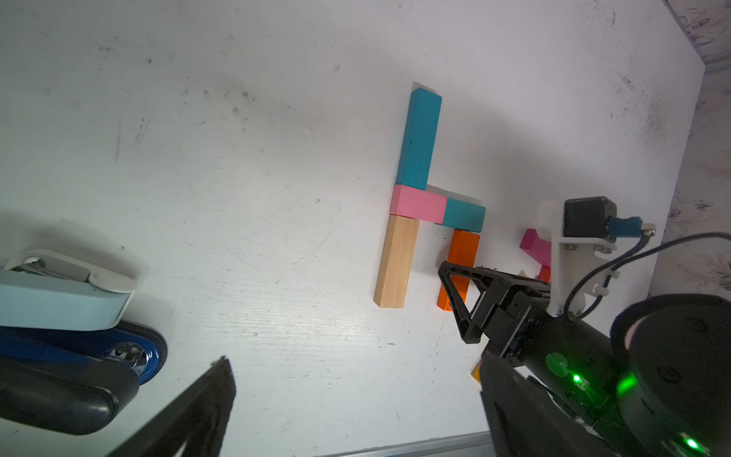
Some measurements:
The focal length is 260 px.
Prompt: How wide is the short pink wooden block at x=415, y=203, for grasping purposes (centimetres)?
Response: Somewhere near 2.8 cm.

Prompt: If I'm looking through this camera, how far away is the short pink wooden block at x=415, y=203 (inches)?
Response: About 10.3 in.

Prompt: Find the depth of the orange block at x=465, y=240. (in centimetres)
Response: I'd say 29.7 cm.

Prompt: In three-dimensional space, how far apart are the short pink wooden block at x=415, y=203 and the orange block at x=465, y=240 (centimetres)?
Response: About 8.4 cm apart.

